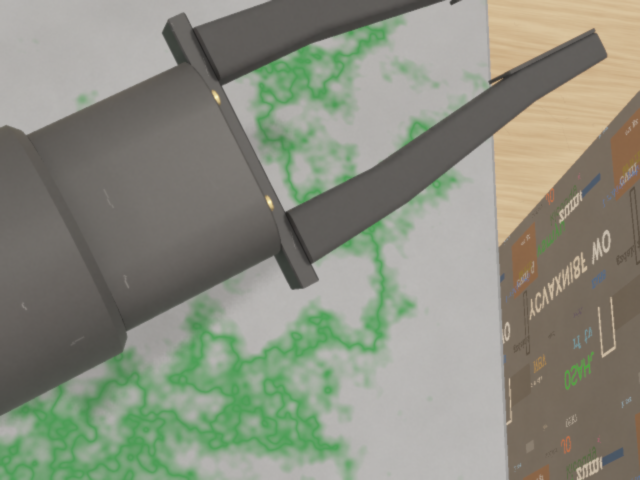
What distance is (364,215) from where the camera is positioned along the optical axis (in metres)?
0.355

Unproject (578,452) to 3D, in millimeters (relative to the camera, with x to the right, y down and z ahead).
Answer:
(189, 155, 865)

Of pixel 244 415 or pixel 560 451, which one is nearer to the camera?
pixel 244 415

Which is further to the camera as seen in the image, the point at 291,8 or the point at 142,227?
the point at 291,8

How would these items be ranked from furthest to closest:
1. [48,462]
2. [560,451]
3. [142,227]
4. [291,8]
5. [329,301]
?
1. [560,451]
2. [329,301]
3. [48,462]
4. [291,8]
5. [142,227]

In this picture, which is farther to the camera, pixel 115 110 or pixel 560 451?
pixel 560 451

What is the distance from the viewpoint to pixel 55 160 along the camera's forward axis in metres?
0.327

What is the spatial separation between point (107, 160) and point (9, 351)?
2.33 inches

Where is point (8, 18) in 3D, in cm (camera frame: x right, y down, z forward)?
(-14.5, -10.3, 55.0)

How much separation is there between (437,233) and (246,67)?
0.221m

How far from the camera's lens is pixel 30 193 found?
0.309 m

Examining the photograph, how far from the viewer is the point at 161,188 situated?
1.090 feet

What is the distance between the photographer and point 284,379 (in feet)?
1.673

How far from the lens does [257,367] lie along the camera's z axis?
510mm

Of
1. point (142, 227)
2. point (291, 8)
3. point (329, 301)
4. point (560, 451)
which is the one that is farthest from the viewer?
point (560, 451)

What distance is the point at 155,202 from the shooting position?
33.1 centimetres

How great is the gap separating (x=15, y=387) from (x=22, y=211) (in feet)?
0.160

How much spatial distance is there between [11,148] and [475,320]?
277 mm

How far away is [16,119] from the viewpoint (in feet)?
1.743

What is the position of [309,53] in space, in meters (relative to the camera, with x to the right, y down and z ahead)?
(-0.005, -0.091, 0.577)

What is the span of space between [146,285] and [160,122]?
0.046 metres

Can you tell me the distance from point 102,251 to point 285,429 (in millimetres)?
196

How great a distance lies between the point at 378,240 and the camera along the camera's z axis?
545 mm
